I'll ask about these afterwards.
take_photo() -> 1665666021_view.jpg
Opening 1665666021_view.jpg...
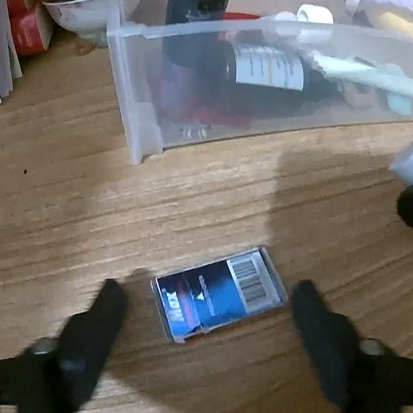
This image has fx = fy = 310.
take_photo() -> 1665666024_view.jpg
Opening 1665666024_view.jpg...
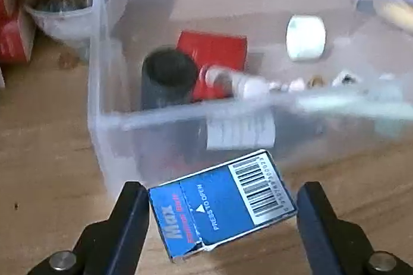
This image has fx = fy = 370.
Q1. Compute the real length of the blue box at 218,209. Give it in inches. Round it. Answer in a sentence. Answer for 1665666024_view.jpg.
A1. I'd put the blue box at 218,209 at 2 inches.

